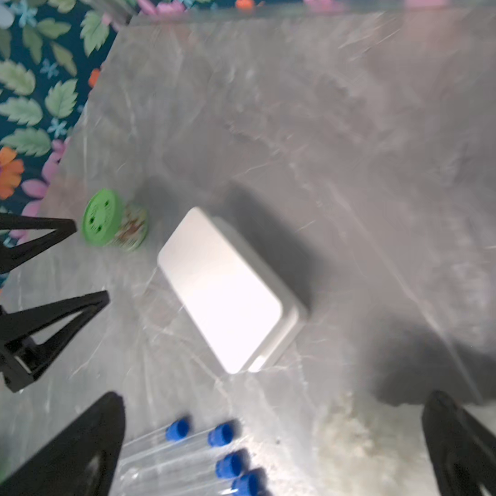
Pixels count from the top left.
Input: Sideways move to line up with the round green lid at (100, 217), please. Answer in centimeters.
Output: 20.9 cm to the left
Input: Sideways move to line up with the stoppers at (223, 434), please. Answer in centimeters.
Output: 3.9 cm to the left
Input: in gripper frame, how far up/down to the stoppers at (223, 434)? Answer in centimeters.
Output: 18.0 cm down
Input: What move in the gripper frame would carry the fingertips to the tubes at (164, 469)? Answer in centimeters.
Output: 10.2 cm to the left, 24.2 cm down, 11.1 cm forward
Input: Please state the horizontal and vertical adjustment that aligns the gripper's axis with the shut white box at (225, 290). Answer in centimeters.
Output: 3.4 cm to the left, 6.3 cm down
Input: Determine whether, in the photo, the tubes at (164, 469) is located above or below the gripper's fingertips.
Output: below
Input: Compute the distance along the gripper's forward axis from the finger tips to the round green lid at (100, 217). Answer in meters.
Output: 0.287 m
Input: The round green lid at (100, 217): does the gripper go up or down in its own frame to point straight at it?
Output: down
